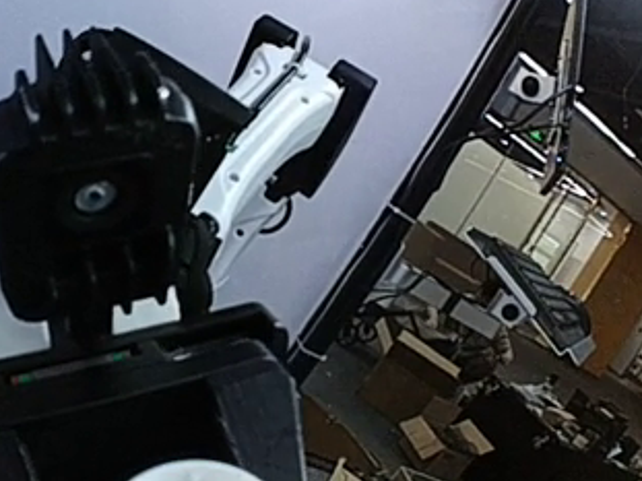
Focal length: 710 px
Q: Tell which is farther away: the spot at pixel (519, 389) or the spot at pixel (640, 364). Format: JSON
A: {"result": "spot at pixel (640, 364)"}
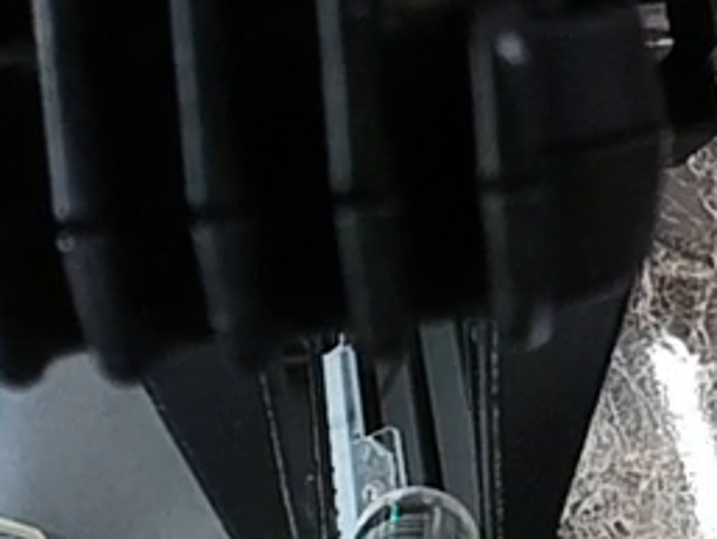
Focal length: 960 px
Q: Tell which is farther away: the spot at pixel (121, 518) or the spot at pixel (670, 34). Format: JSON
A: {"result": "spot at pixel (121, 518)"}
